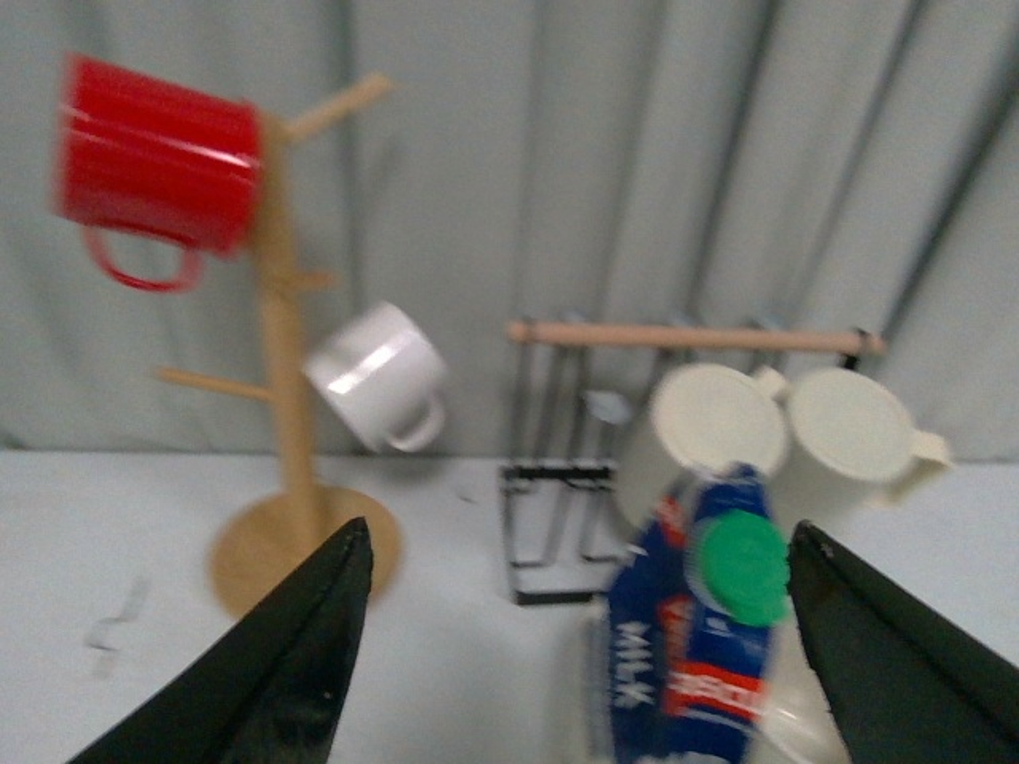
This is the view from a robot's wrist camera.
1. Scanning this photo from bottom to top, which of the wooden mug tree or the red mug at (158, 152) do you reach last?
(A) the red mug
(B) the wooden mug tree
A
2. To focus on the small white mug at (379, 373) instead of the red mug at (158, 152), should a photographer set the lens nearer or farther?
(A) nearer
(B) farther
B
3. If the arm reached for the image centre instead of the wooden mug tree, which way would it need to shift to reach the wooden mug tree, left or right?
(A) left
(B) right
A
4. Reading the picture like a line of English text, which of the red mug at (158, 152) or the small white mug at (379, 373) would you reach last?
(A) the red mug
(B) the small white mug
B
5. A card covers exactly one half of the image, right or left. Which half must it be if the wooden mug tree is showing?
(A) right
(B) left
A
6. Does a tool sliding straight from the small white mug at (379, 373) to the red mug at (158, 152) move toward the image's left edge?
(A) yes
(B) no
A
